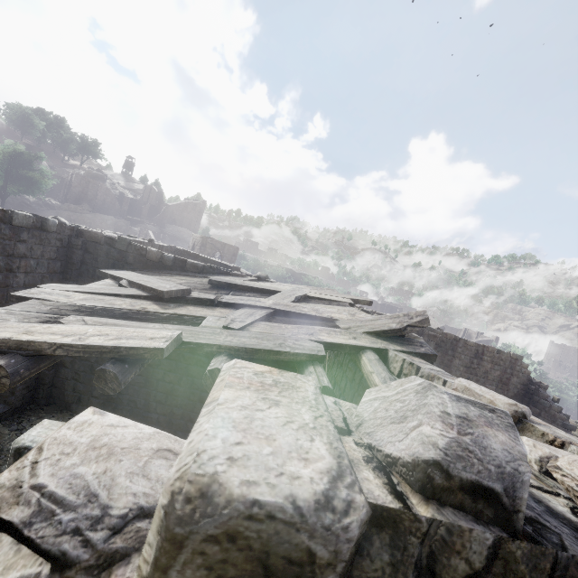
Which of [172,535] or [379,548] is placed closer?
[172,535]

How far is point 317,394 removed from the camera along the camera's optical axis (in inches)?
46.1

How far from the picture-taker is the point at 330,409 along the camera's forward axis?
117cm

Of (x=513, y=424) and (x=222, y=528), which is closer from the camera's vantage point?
(x=222, y=528)

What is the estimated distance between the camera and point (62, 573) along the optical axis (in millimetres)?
695

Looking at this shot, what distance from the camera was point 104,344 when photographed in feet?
12.6

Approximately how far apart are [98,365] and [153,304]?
613 centimetres

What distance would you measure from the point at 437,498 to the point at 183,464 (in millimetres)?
706

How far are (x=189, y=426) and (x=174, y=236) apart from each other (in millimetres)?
70215

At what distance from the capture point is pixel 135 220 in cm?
6944

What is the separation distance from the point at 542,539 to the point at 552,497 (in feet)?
1.38

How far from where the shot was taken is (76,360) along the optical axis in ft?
33.8

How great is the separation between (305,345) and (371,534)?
4162mm

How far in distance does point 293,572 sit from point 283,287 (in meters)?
8.86

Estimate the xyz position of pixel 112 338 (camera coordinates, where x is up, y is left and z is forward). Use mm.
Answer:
(-690, 2475, 4051)

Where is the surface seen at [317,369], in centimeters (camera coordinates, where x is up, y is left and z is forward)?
(-121, -43, 432)

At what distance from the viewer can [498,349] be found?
2183cm

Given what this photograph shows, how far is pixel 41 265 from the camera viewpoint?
8641mm

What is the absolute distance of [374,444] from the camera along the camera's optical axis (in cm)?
95

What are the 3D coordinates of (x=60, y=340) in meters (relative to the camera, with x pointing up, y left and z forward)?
(-0.70, 3.07, 3.88)

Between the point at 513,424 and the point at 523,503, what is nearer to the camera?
the point at 523,503

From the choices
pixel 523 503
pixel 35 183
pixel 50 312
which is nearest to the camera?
pixel 523 503

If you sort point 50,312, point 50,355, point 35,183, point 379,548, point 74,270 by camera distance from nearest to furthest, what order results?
point 379,548 → point 50,355 → point 50,312 → point 74,270 → point 35,183
